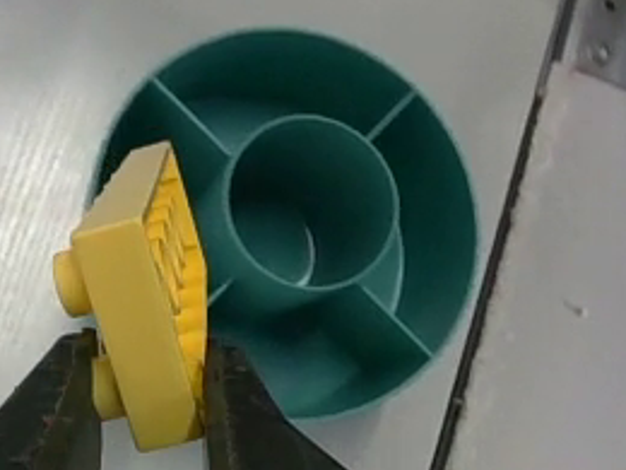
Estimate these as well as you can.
Am I right that the spot at pixel [477, 386] is closer to the camera than the spot at pixel [234, 157], or not? Reply YES or NO.
NO
How much distance separates the camera from the spot at pixel [441, 104]?
~483 millimetres
Relative to the camera, is the spot at pixel [140, 254] farther off than the spot at pixel [299, 365]? Reply YES or NO.
NO
Range to the spot at pixel [511, 285]?
~470 millimetres
For this image, determine the depth of the spot at pixel [364, 406].
~341 millimetres
